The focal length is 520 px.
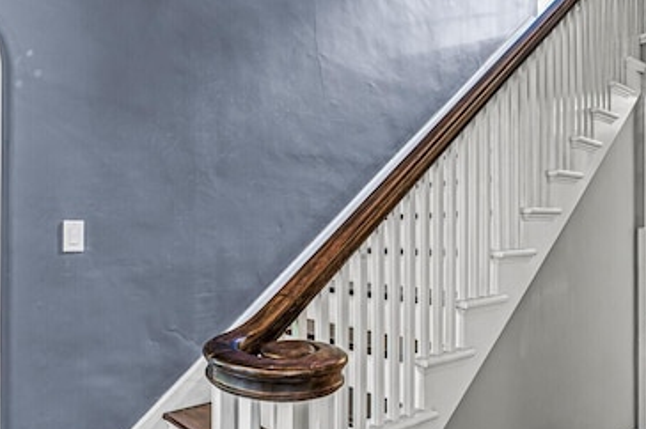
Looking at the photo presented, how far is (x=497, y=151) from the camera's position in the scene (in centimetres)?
206

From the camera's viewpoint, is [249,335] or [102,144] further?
[102,144]

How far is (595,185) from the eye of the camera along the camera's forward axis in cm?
279

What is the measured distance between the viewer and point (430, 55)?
3.33m

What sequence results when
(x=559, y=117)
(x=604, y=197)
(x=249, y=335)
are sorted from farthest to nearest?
(x=604, y=197) → (x=559, y=117) → (x=249, y=335)

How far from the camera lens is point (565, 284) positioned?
8.37ft

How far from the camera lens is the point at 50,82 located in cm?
179

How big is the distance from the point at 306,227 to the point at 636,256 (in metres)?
1.93

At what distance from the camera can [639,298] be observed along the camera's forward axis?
316 cm

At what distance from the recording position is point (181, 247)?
2.11 metres

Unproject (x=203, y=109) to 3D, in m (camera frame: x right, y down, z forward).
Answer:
(-0.51, -0.45, 2.20)

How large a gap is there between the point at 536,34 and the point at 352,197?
114cm

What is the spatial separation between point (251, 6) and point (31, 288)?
155cm

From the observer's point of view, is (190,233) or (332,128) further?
(332,128)

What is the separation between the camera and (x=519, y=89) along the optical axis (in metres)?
2.17

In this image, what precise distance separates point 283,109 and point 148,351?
50.2 inches

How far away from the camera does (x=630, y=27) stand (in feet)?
9.87

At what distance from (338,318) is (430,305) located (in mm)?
472

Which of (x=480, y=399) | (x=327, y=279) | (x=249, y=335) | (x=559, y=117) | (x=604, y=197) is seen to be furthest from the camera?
(x=604, y=197)

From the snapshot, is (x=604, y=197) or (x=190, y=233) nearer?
(x=190, y=233)

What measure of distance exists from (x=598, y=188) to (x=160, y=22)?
227 centimetres

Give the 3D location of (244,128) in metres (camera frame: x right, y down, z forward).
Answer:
(-0.36, -0.39, 2.35)

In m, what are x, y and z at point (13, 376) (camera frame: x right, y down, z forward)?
(-1.05, 0.55, 1.67)
